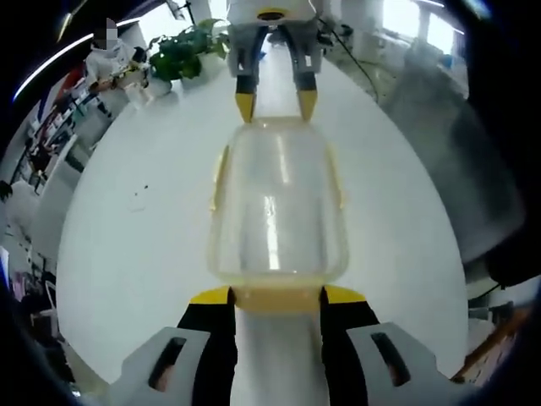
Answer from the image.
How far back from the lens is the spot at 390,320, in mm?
165 mm

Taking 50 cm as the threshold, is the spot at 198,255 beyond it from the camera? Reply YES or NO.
NO

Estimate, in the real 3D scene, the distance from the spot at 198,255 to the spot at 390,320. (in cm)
29.1 cm

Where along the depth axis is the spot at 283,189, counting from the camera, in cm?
22.3 cm

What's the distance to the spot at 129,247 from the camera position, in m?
0.253 m

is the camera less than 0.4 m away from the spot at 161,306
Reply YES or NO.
YES

